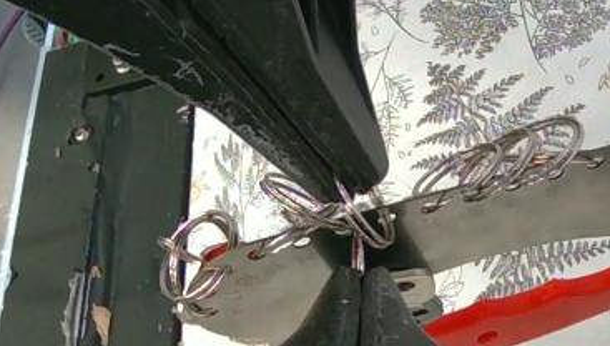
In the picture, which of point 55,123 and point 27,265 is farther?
point 55,123

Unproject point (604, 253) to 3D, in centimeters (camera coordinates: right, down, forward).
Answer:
(13.8, 3.7, 31.8)

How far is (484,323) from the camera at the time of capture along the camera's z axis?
7.88 inches

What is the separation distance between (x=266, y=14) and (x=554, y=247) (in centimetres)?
25.4

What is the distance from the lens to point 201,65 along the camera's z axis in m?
0.121

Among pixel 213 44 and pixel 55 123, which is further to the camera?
pixel 55 123

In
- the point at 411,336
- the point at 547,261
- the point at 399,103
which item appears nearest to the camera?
the point at 411,336

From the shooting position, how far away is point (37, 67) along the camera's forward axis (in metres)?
0.531

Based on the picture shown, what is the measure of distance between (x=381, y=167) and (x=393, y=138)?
9.45 inches

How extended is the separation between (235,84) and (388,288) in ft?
0.147

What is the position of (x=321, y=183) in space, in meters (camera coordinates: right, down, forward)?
(0.004, 0.002, 0.150)

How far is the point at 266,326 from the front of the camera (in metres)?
0.176

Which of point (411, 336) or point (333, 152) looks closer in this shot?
point (411, 336)

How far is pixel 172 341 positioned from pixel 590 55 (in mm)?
268

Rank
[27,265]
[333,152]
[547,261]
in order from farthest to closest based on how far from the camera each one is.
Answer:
[27,265]
[547,261]
[333,152]

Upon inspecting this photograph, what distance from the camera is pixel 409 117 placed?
392 millimetres

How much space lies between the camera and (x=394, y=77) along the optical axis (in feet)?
1.334

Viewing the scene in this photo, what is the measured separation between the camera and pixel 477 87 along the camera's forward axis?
15.07 inches

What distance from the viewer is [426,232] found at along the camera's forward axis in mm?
166

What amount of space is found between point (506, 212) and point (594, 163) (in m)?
0.023

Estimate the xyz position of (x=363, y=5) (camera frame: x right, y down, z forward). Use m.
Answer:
(0.036, -0.101, 0.439)

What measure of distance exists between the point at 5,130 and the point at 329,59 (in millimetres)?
429

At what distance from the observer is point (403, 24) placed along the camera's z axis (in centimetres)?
42.1
